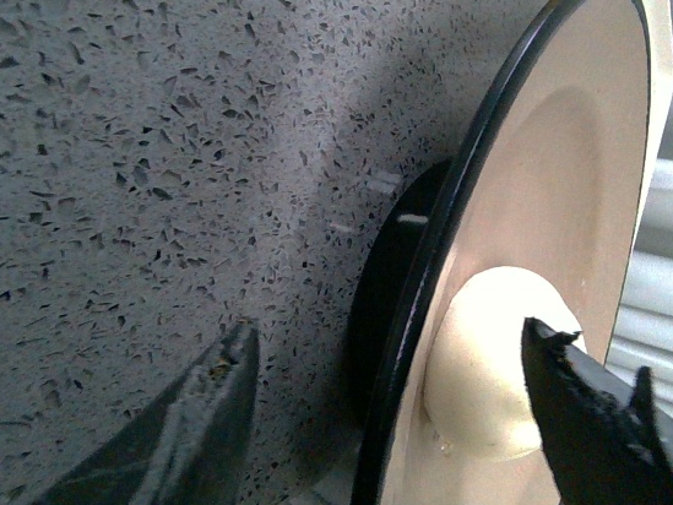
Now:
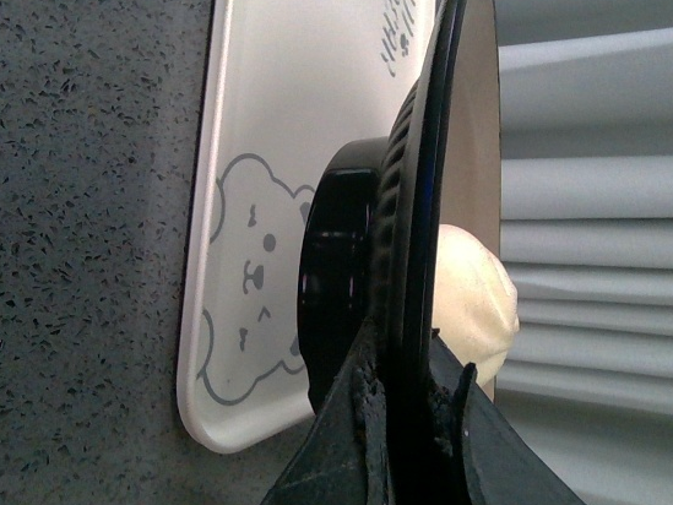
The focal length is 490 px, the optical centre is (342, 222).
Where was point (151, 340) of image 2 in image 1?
hidden
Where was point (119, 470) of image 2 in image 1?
hidden
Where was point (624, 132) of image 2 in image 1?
out of view
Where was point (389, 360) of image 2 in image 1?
on the gripper
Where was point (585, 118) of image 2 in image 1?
out of view
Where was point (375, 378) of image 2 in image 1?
on the gripper
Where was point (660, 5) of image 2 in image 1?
out of view
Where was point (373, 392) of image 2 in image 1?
on the gripper
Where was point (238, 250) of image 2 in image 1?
hidden
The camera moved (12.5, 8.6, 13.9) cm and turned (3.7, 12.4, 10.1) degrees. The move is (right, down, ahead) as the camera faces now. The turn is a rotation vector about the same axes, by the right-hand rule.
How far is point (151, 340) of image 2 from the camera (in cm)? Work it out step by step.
Match in image 1: hidden, so can't triangulate
Depth by eye ~ 17.7 cm
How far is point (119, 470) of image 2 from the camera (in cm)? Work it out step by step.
Match in image 1: hidden, so can't triangulate
Depth by eye ~ 16.5 cm
